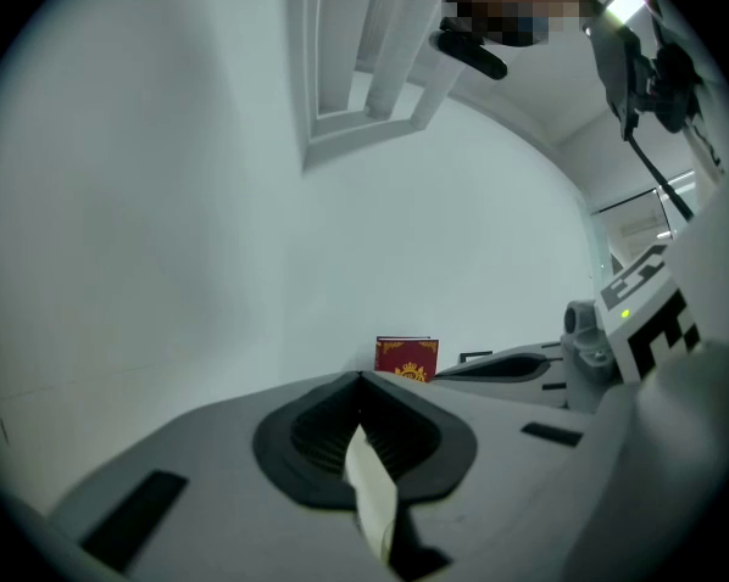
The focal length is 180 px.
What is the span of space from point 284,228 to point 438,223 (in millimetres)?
548

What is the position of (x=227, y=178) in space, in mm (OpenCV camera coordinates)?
(-176, -145, 178)

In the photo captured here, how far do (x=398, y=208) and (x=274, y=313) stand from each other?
1.763 feet

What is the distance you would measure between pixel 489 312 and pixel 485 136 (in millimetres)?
1056

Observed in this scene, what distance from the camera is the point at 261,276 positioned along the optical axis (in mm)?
343

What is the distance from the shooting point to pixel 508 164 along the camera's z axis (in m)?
0.814

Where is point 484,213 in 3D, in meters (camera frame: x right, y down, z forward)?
(0.550, -0.347, 0.718)

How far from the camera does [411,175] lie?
65.4 cm

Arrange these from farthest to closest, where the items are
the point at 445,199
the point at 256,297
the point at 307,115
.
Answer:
the point at 445,199, the point at 307,115, the point at 256,297

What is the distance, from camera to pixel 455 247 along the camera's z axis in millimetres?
666

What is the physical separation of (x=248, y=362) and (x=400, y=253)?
0.535 metres

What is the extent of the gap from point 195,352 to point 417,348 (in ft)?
1.540

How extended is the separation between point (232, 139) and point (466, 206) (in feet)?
2.730

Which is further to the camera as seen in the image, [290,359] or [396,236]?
[396,236]

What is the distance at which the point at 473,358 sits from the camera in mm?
626

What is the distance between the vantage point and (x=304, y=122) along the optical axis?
44.9cm

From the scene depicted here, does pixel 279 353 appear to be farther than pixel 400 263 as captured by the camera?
No

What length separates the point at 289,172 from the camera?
1.418 ft

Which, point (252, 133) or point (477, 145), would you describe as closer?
point (252, 133)

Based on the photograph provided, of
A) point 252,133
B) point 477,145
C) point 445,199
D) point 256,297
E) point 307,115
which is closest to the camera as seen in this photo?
point 252,133

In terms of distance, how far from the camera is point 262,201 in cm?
30.2

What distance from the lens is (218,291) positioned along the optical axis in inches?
7.82

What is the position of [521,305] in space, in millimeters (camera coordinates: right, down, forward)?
(739, 72, 726)
